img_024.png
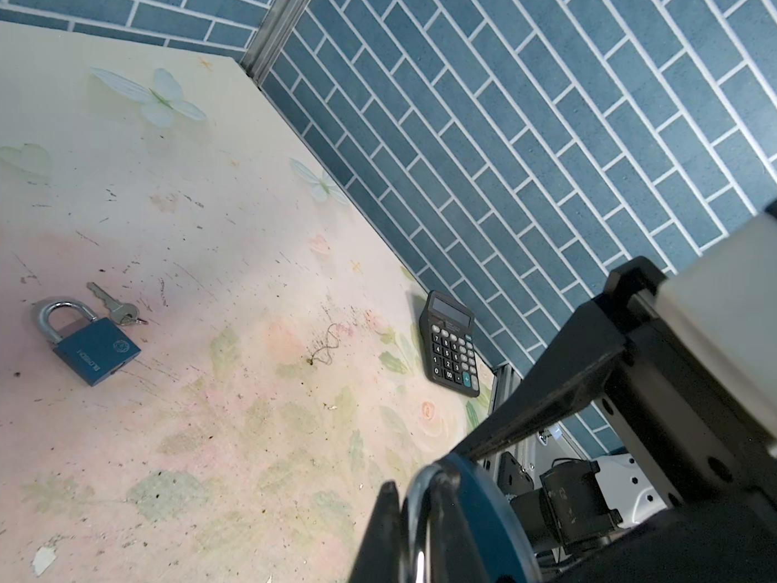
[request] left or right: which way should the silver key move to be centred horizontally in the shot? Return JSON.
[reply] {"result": "right"}
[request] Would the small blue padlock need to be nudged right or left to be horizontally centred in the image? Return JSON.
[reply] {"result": "right"}
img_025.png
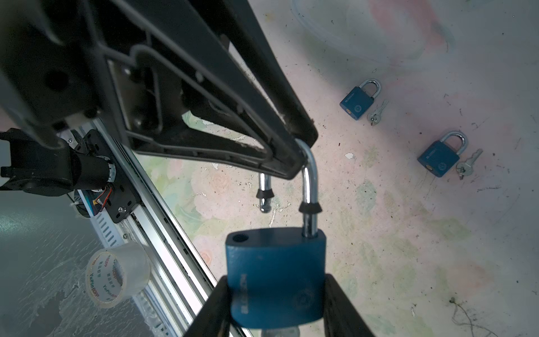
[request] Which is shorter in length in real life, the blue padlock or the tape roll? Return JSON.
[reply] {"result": "blue padlock"}
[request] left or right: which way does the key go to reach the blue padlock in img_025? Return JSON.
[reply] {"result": "left"}
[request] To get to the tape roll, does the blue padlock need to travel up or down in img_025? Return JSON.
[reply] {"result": "down"}
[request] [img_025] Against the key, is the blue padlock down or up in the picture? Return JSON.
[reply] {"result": "up"}
